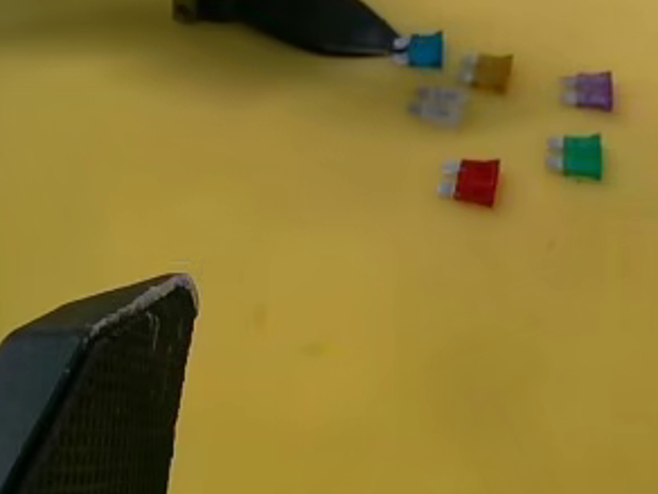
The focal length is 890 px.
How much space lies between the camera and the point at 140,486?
8.7 centimetres

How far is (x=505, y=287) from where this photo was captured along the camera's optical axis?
9.86 inches

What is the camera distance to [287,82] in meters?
0.312

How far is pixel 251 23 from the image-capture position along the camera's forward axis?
0.329 meters

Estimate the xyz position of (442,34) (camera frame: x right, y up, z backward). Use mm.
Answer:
(43, 80, -327)

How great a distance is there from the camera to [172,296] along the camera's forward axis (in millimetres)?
101

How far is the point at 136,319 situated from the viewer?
8.8cm

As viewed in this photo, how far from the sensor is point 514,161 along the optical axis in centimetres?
28.6

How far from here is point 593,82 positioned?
0.309m

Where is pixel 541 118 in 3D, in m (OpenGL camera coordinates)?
(0.074, 0.045, -0.300)

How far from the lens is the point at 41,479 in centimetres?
6.6
